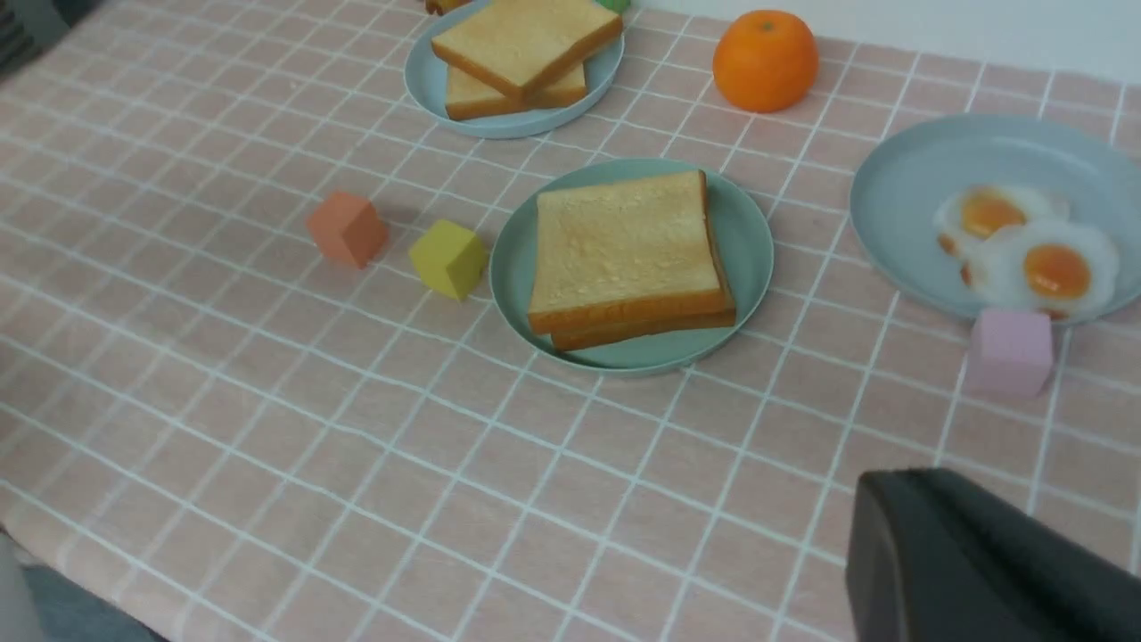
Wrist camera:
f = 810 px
Query: Looking through the camera, how would the orange cube @ (346, 226) have to move, left/right, up/down and forward/back, to end up at the pink cube @ (1012, 344)?
[A] 39 centimetres to the left, then 8 centimetres down, then 12 centimetres back
[B] 39 centimetres to the right, then 8 centimetres up, then 12 centimetres back
[C] 39 centimetres to the right, then 8 centimetres down, then 12 centimetres back
[D] 39 centimetres to the left, then 8 centimetres up, then 12 centimetres back
Result: C
Query: Pretend the robot grabs the mint-green plate @ (647, 355) and brings it to the orange cube @ (346, 226). Does the gripper carry it left or right in the frame?
[A] left
[B] right
Result: A
Query: Which way across the photo must the grey-blue plate @ (956, 152) be dragged so that it reaches the mint-green plate @ (647, 355)? Pick right or left.
[A] left
[B] right
Result: A
